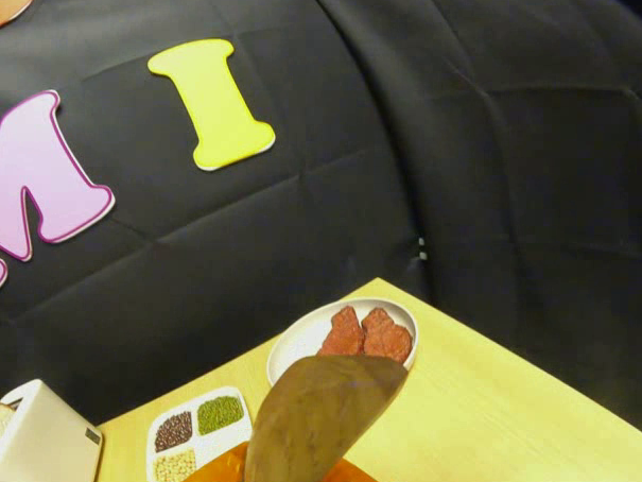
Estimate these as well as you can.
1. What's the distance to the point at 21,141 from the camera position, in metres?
0.433 m, roughly.
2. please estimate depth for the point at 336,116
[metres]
That's 0.744 m.
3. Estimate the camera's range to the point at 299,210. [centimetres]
Its depth is about 72.2 cm.
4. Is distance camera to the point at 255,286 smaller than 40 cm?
no
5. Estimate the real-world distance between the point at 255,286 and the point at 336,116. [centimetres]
I'd say 47.5 cm.
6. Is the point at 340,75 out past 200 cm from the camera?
no
